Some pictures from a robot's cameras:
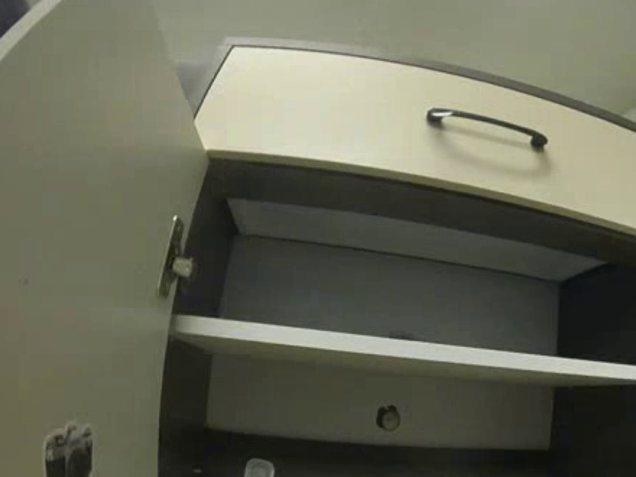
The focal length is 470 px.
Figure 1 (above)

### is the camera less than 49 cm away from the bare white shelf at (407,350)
yes

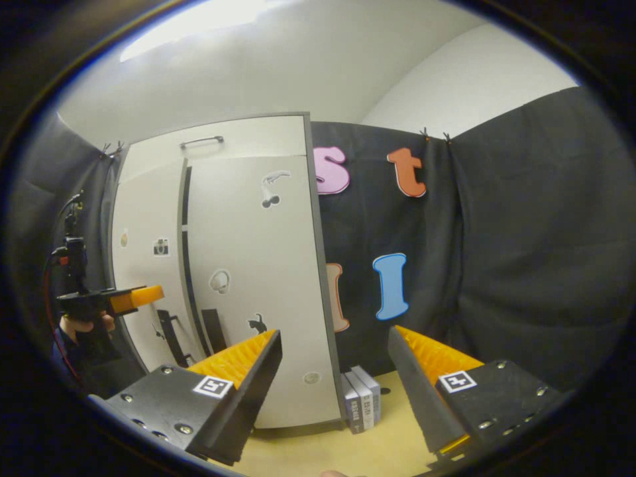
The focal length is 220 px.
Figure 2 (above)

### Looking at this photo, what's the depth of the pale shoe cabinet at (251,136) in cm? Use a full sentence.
The camera is separated from the pale shoe cabinet at (251,136) by 44.1 cm.

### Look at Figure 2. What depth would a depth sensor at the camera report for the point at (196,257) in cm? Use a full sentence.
The image puts the point at (196,257) at a depth of 38.9 cm.

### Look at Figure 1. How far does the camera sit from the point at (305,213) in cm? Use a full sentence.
The camera sees the point at (305,213) at a depth of 51.3 cm.

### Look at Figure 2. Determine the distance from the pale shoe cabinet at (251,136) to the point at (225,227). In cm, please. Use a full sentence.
Measured point to point, the pale shoe cabinet at (251,136) and the point at (225,227) are 25.5 cm apart.

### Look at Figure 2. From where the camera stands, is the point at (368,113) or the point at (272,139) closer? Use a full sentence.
Between the point at (368,113) and the point at (272,139), the lens is nearest to the point at (272,139).

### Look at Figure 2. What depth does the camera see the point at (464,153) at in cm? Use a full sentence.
Relative to the camera, the point at (464,153) sits at a depth of 83.2 cm.

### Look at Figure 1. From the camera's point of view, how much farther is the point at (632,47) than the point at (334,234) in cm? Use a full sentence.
The point at (632,47) is farther from the camera than the point at (334,234) by 97.3 cm.

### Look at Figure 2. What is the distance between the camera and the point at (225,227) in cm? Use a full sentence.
The camera's distance to the point at (225,227) comes out to 40.5 cm.

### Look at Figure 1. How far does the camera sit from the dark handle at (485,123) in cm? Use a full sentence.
The distance between the lens and the dark handle at (485,123) is 40.3 cm.

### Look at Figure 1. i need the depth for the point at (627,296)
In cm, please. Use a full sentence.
Seen from the camera, the point at (627,296) lies at a depth of 44.6 cm.

